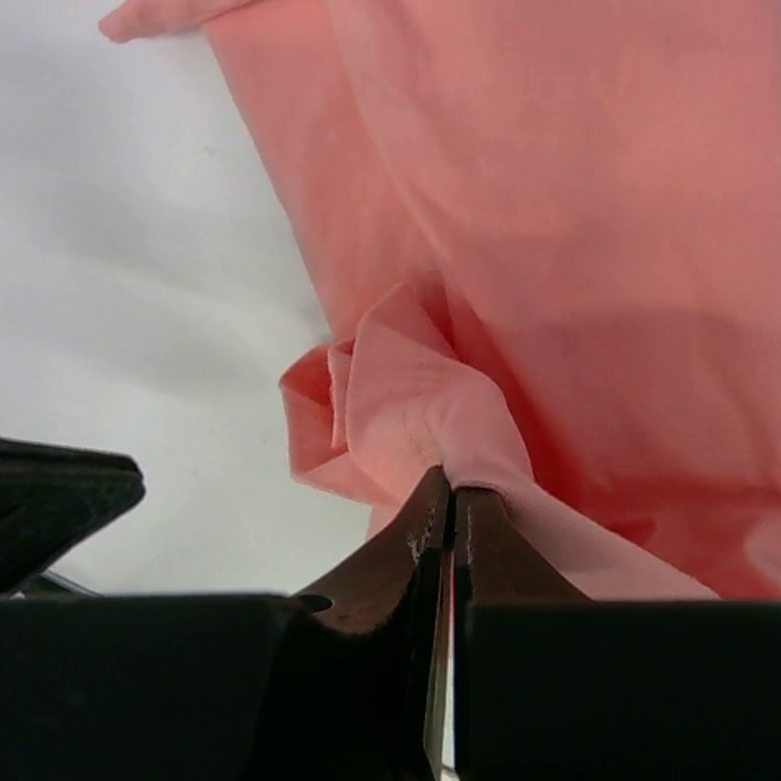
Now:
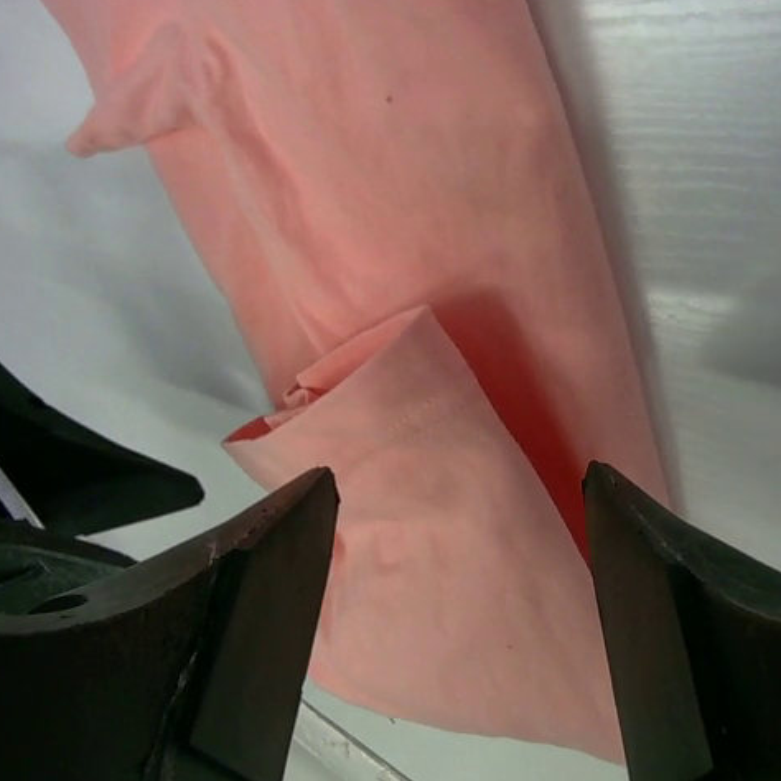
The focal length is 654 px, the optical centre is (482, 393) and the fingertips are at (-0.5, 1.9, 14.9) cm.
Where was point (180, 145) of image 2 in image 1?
[256, 22]
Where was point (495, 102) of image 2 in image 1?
out of view
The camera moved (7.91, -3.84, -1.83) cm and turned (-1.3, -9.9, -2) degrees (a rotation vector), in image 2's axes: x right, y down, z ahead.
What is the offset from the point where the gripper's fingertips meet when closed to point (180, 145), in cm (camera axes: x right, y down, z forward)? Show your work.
Same point in image 1: (256, 22)
Lens distortion: small
Without the rotation = (256, 22) rotated by (1.3, 9.9, 2) degrees = (387, 13)
Disparity in x = 387 − 180 = 207 px
Pixels from centre = 387 − 482 = -95 px
Depth = (focal length × move right − pixels from centre × move ahead) / disparity = (654 × 7.91 − (-95) × (-1.83)) / 207 = (5173.14 − 173.85) / 207 = 4999.29 / 207 = 24.2 cm
Right of the camera ≈ -11.3 cm
Down from the camera ≈ -9.3 cm
From the fingertips = (right, down, depth) − fingertips = (-11.3, -9.3, 24.2) − (-0.5, 1.9, 14.9) = (-10.8, -11.2, 9.3) cm
Is that point where the fingertips would close? no
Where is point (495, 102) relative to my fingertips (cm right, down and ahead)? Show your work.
Same point in image 1: out of view, so can't triangulate
Depth ≈ 15.3 cm
Right of the camera = (x − centre x) × depth / focal length = (495 − 482) × 15.3 / 654 = 0.3 cm
Down from the camera = (y − centre y) × depth / focal length = (102 − 393) × 15.3 / 654 = -6.8 cm
From the fingertips = (right, down, depth) − fingertips = (0.3, -6.8, 15.3) − (-0.5, 1.9, 14.9) = (0.8, -8.7, 0.4) cm
Is that point where the fingertips would close? no
